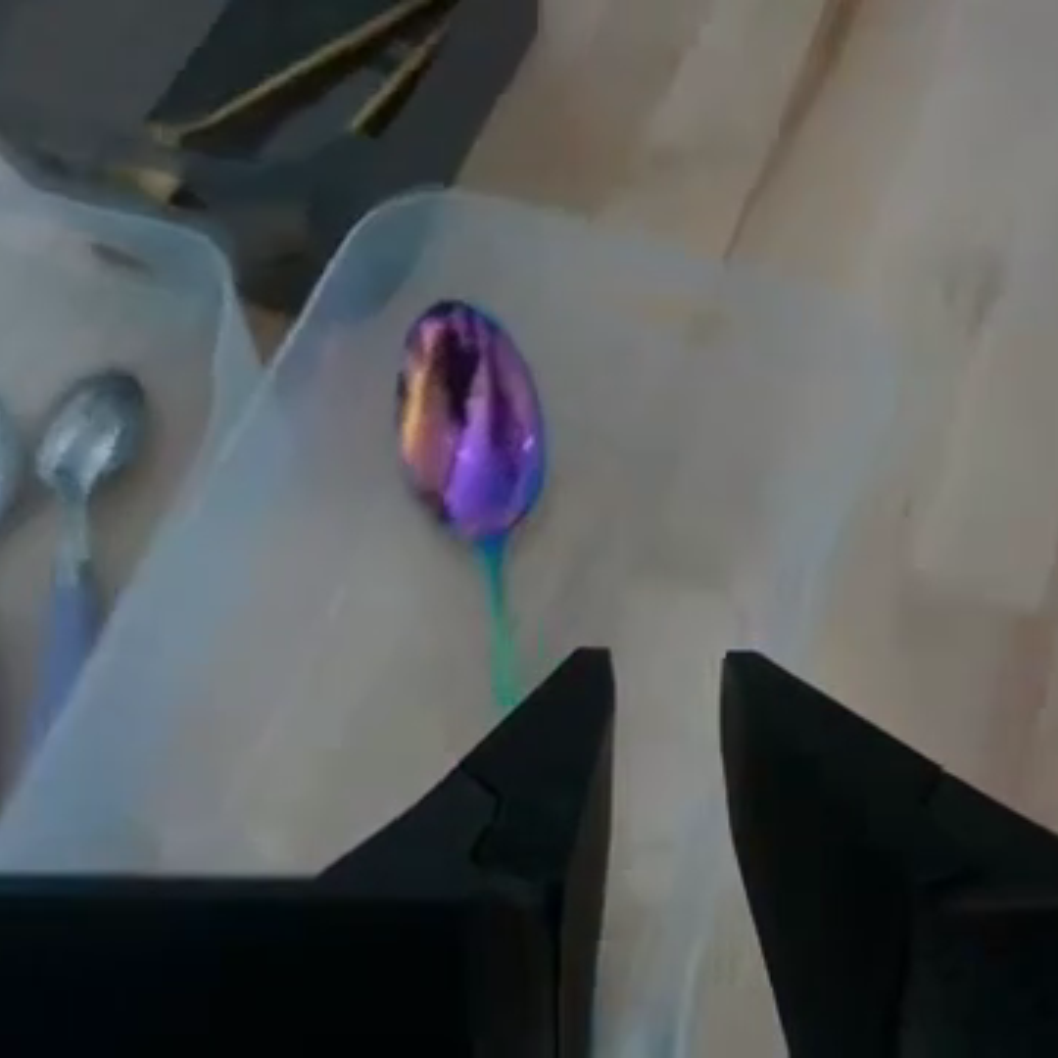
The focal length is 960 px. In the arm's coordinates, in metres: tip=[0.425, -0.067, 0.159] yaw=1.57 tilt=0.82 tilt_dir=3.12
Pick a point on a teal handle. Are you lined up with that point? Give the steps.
Teal handle: at (501, 624)
Where the gripper would land if it went straight down: (618, 885)
Offset right in the picture ≈ -0.034 m
Offset up in the picture ≈ 0.072 m
Picture right, in the arm's axes = (cos(yaw), sin(yaw)) = (cos(1.57), sin(1.57)) = (0.001, 1.000)
Picture up, in the arm's axes = (-sin(yaw), cos(yaw)) = (-1.000, 0.001)
Move = offset right · picture right + offset up · picture up = -0.034 · (0.001, 1.000) + 0.072 · (-1.000, 0.001) = (-0.072, -0.034) m
Goal = tip + move = (0.425, -0.067) + (-0.072, -0.034) = (0.353, -0.101) m
Distance to move = √((-0.072)² + (-0.034)²) = 0.080 m
Lined up (within 0.02 m)? 0.080 ≥ 0.02, so no
